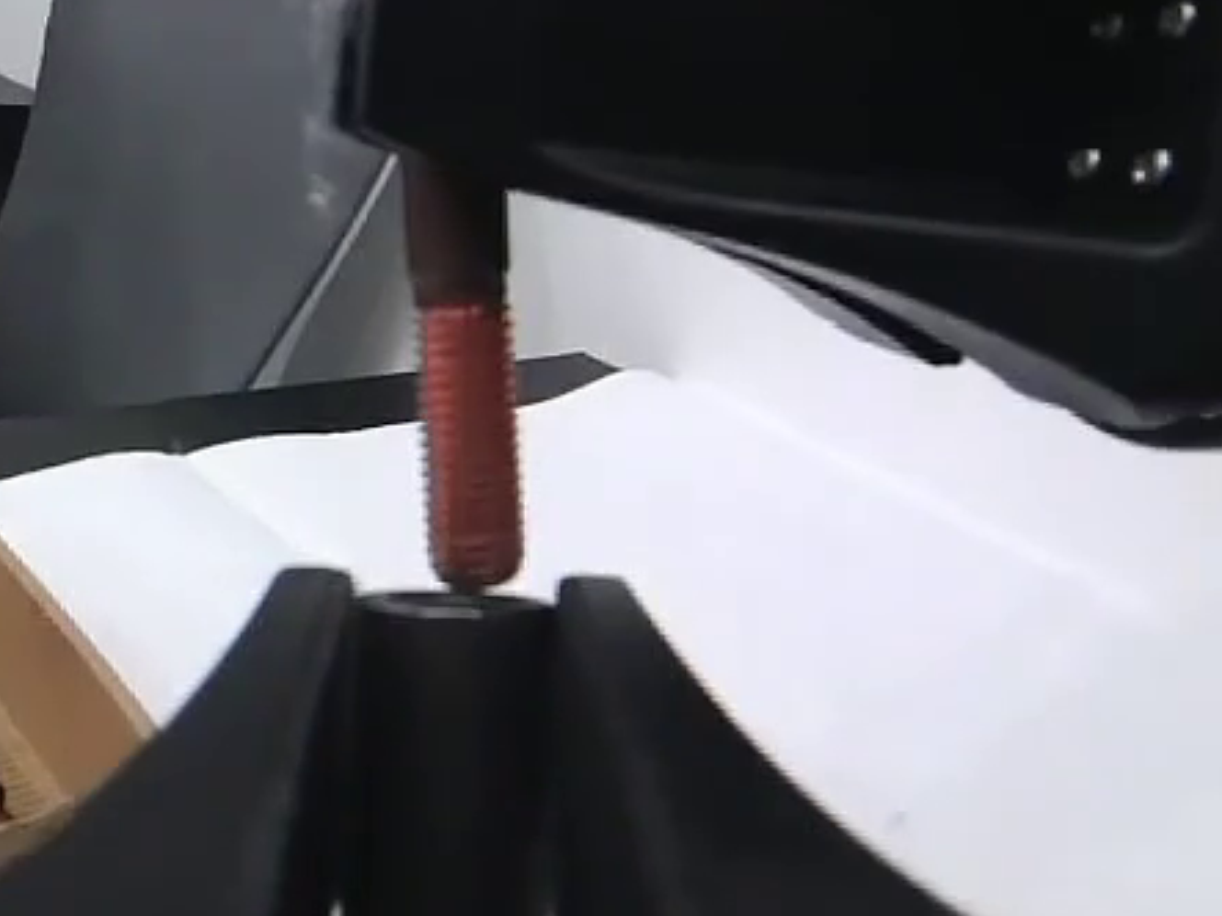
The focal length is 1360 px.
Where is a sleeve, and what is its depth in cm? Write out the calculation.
Pixel: (439, 826)
Edges: (351, 810), (546, 816)
Span in pixels = sqrt((546 - 351)**2 + (816 - 810)**2) = 195 px
Physical span ~ 1.5 cm
Distance from the camera = focal length * physical span / span in pixels = 1360 * 1.5 / 195 = 10.5 cm
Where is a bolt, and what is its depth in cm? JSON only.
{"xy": [462, 434], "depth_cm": 12.2}
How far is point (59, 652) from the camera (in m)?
0.41
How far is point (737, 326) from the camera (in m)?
0.89
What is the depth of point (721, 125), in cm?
11.0
